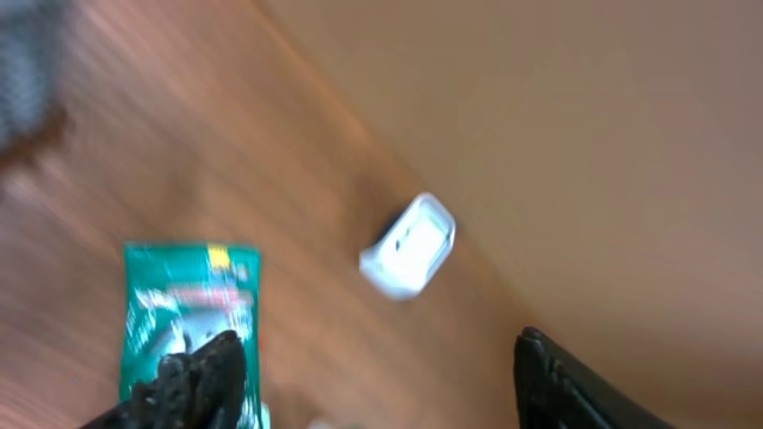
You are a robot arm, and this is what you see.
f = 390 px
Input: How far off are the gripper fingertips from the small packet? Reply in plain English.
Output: Estimated at 37.6 centimeters.
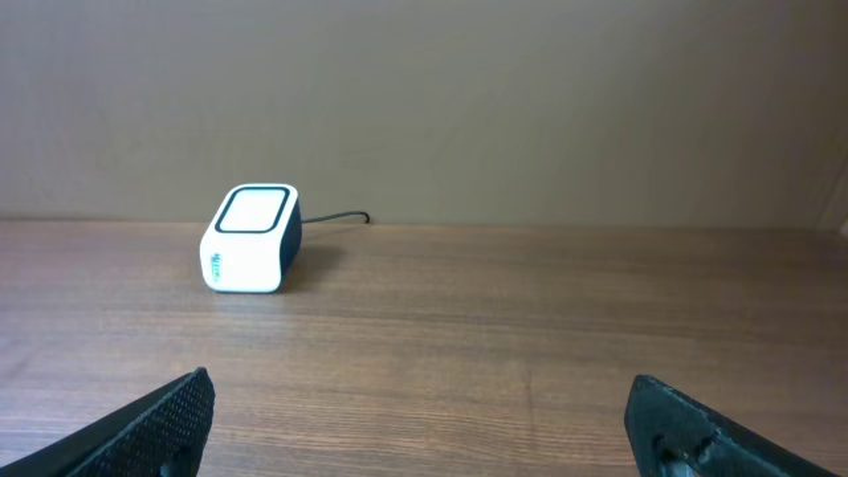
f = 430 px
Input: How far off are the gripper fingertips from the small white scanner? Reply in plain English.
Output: Estimated at 41.4 centimeters.
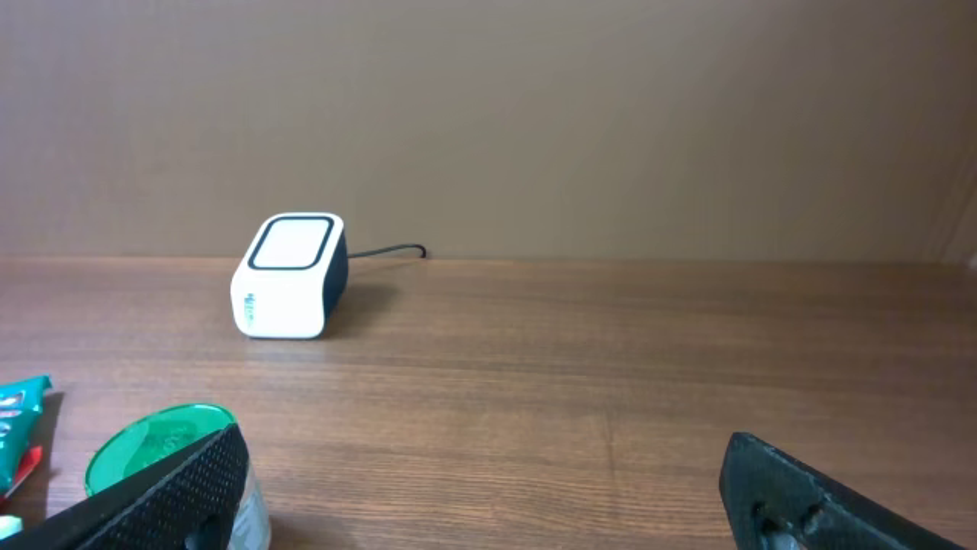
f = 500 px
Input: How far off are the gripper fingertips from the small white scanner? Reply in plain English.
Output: Estimated at 41.9 centimeters.
